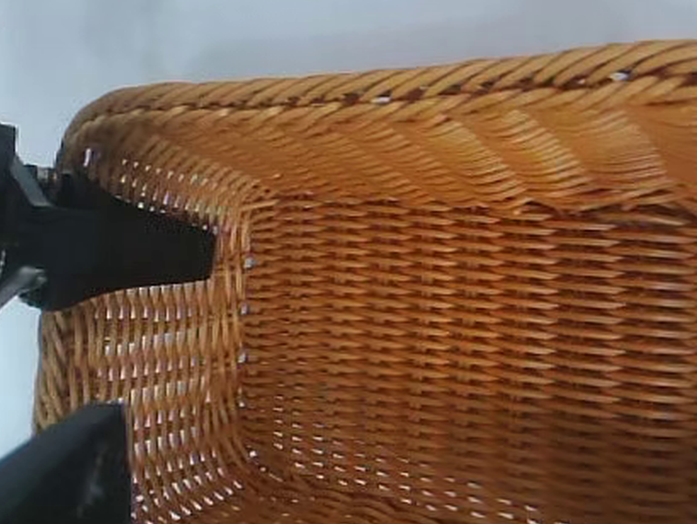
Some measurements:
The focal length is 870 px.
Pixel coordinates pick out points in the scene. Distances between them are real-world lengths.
Q1. how far the spot at pixel (116, 269) from the spot at pixel (466, 295)
A1. Measured point to point, the spot at pixel (116, 269) and the spot at pixel (466, 295) are 12.7 centimeters apart.

Q2. Which of these is closer to the viewer: the spot at pixel (519, 480) or the spot at pixel (283, 315)?
A2. Of the spot at pixel (519, 480) and the spot at pixel (283, 315), the shallower in depth is the spot at pixel (519, 480).

Q3. I'm wondering how far the spot at pixel (531, 307) is from the spot at pixel (283, 315).
A3. The actual distance between the spot at pixel (283, 315) and the spot at pixel (531, 307) is close to 12.3 centimeters.

Q4. I want to know how far the spot at pixel (393, 205) is from the camera.
A4. The range from the camera to the spot at pixel (393, 205) is 34.8 centimeters.

Q5. whats closer to the camera the spot at pixel (531, 307) or the spot at pixel (568, 160)
A5. The spot at pixel (531, 307) and the spot at pixel (568, 160) differ in depth, and the closer of them is the spot at pixel (568, 160).

